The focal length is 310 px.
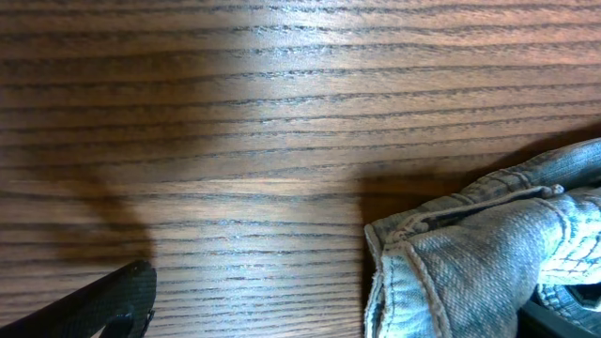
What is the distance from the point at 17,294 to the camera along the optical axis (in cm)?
9.3

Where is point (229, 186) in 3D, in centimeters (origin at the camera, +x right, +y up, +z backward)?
(-2.3, -0.5, -10.0)

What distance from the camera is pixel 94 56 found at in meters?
0.078

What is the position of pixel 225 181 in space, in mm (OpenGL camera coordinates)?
(-24, -4, -99)

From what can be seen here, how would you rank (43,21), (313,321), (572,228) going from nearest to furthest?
(43,21), (572,228), (313,321)

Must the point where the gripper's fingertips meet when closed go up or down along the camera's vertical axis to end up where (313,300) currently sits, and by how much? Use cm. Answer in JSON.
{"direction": "down", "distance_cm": 2.1}

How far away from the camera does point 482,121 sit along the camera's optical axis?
0.120m

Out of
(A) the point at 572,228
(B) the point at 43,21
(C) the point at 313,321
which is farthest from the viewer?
(C) the point at 313,321

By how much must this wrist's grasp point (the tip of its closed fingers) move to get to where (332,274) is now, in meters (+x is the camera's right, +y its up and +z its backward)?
(0.014, -0.009, -0.029)

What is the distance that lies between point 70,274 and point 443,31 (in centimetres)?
14.5

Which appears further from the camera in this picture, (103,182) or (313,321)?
(313,321)

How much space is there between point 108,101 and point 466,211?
4.66 inches

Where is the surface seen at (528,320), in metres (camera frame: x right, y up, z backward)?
(0.047, -0.032, -0.063)

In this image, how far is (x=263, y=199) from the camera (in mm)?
105

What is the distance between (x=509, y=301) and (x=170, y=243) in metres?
0.097

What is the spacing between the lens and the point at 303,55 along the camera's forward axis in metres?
0.093

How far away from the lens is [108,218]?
0.093 metres

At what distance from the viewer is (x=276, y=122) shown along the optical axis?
97 millimetres

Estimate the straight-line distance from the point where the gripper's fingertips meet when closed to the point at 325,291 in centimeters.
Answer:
3.7

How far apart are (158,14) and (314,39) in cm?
4.3

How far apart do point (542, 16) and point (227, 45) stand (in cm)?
11.4

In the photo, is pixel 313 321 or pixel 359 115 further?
pixel 313 321

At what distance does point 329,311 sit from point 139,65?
116 millimetres

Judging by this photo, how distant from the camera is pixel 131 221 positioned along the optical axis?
0.095 meters

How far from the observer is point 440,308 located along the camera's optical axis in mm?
74

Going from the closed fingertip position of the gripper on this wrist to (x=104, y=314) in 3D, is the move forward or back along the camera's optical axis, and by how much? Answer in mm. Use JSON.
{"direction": "back", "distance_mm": 23}

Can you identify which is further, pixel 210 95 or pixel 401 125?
pixel 401 125
